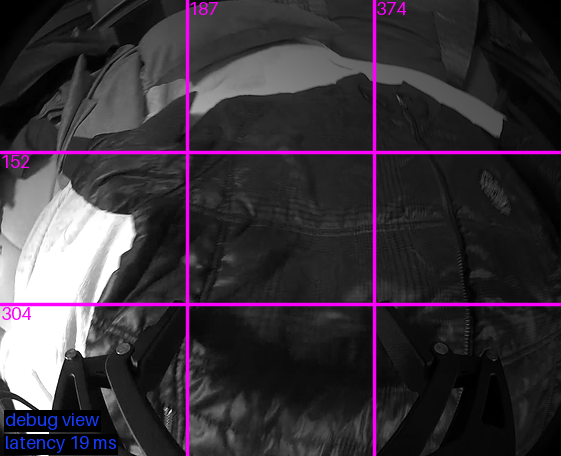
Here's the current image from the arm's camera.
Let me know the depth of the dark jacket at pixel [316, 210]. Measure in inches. ~5.7 inches
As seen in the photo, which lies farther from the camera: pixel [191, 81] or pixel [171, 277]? pixel [191, 81]
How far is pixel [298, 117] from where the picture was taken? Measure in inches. ~7.8 inches
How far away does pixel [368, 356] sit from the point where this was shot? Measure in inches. ~4.0 inches
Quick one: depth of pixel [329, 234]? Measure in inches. ~5.5 inches
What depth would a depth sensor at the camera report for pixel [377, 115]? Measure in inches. ~7.5 inches
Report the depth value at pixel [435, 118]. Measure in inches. ~7.4 inches
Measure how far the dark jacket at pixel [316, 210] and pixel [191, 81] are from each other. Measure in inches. ~17.2 inches
